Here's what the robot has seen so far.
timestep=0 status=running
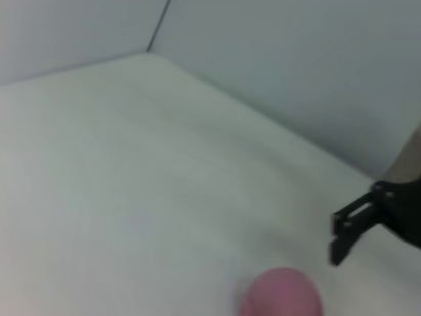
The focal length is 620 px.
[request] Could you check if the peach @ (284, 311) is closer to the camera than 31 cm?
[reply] No
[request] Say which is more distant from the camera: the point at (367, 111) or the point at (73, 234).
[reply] Measured from the camera, the farther of the point at (367, 111) and the point at (73, 234) is the point at (367, 111).
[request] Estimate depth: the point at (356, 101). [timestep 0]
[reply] The range from the camera to the point at (356, 101) is 88.7 cm.
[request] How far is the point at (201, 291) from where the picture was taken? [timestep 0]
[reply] Seen from the camera, the point at (201, 291) lies at a depth of 51.5 cm.
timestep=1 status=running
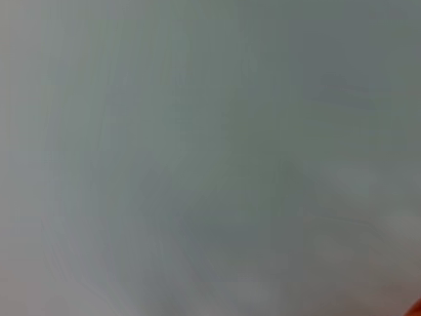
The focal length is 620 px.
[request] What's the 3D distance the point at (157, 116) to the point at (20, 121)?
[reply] The distance from the point at (157, 116) to the point at (20, 121) is 5.8 cm.
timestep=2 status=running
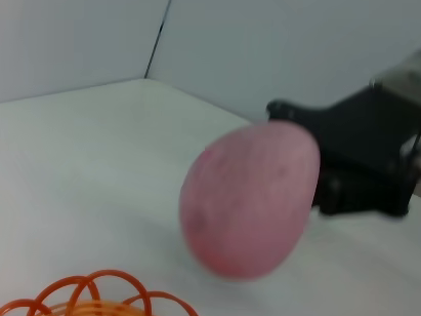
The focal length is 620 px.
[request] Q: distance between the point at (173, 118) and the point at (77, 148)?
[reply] A straight line from the point at (173, 118) to the point at (77, 148) would be 21.3 cm long.
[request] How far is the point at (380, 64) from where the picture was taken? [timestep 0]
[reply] The point at (380, 64) is at a depth of 86.1 cm.
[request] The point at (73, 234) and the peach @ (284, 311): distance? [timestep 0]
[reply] The segment joining the point at (73, 234) and the peach @ (284, 311) has a length of 17.6 cm.
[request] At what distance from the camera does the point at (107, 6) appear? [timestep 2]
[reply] From the lens, the point at (107, 6) is about 75.9 cm away.
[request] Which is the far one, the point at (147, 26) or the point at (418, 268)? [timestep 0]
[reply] Checking the point at (147, 26) against the point at (418, 268), the farther from the camera turns out to be the point at (147, 26).
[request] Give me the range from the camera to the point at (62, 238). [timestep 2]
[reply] Looking through the camera, the point at (62, 238) is about 45.8 cm away.
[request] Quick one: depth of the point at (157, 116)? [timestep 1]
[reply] From where the picture was taken, the point at (157, 116) is about 26.3 cm away.
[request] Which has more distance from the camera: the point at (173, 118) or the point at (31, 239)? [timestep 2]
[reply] Ranking the point at (31, 239) and the point at (173, 118) by depth, the farther comes out as the point at (173, 118).
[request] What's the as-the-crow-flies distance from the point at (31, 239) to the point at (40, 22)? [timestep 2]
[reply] In the real scene, the point at (31, 239) and the point at (40, 22) are separated by 29.8 cm, point to point.
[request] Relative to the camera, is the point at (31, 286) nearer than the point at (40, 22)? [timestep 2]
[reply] Yes
